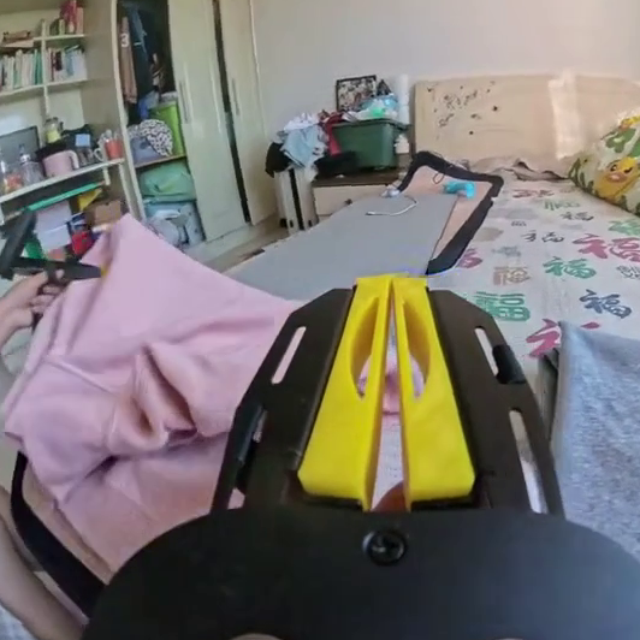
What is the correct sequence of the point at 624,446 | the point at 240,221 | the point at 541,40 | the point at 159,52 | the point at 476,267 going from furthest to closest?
the point at 240,221, the point at 159,52, the point at 541,40, the point at 476,267, the point at 624,446

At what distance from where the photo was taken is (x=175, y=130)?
2.137m

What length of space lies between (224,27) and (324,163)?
1541 millimetres

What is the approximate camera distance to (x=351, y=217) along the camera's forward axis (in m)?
1.168

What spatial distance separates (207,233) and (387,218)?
187.1 centimetres

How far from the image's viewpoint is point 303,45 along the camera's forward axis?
2175mm

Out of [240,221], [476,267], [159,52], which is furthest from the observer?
[240,221]

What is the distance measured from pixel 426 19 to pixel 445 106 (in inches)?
26.31

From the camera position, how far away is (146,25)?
171.3 centimetres

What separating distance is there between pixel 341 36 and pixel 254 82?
0.833 metres

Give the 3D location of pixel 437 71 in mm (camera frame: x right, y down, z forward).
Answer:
(722, -1653, 1801)

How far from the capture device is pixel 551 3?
116.7 centimetres

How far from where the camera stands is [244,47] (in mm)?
2274

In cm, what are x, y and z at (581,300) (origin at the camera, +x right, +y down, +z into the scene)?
(40.9, -2.4, 43.4)

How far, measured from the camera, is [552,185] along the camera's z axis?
125.7 cm

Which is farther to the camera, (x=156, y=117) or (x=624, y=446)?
(x=156, y=117)

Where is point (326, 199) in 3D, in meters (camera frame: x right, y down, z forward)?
(0.026, -0.749, 2.056)

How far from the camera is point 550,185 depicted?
4.170ft

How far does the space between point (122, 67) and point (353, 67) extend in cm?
163.1

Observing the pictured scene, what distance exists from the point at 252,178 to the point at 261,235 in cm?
48.5

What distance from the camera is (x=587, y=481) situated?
0.606 feet

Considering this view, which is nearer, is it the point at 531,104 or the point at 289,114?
the point at 531,104

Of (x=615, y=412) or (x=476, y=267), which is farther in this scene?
(x=476, y=267)
